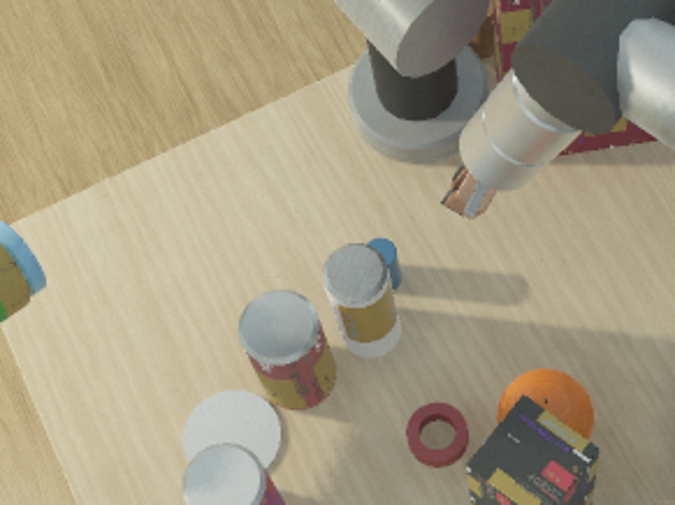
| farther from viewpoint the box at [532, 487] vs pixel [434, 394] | Pixel [434, 394] |
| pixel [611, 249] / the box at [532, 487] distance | 0.36m |
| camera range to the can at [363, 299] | 1.18m |
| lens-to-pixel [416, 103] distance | 1.33m |
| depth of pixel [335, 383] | 1.29m |
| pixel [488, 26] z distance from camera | 1.37m |
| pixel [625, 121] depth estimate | 1.32m |
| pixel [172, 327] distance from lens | 1.34m |
